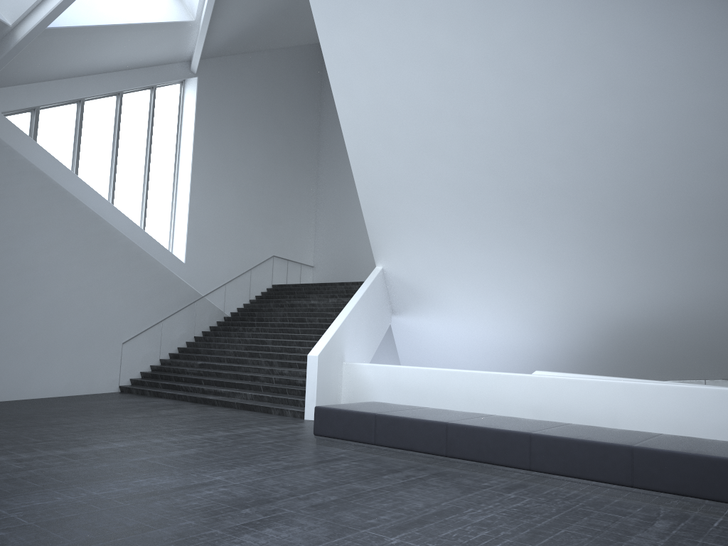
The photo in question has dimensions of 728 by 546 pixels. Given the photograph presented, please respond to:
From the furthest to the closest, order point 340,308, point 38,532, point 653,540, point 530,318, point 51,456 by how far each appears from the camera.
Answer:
point 340,308
point 530,318
point 51,456
point 653,540
point 38,532

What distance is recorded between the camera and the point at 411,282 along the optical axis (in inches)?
701

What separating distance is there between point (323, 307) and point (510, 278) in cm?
677

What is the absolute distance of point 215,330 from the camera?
789 inches

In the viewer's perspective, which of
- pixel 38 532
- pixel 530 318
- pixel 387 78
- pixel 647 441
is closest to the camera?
pixel 38 532

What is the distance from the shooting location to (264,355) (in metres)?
16.4

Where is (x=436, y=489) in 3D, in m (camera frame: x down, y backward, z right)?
(2.36, -6.87, 0.79)

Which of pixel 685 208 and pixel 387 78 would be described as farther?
pixel 387 78

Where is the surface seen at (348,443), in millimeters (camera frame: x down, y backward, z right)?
(2478, -9136, -222)

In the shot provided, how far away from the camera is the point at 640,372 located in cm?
1463

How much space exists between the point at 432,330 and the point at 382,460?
35.7 feet

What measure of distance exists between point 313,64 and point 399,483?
2318 cm

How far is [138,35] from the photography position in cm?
1526

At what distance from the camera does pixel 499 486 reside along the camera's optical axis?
714cm

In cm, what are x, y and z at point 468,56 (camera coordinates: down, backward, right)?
(-380, -1108, 184)

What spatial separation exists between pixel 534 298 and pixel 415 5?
7.35 metres

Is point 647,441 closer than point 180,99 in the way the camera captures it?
Yes

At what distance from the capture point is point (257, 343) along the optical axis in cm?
1772

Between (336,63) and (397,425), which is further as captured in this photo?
(336,63)

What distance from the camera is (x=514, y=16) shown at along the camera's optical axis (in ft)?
32.9

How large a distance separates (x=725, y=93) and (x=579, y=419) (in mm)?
5590

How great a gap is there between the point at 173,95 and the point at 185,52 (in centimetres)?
162

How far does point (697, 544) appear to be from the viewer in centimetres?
526
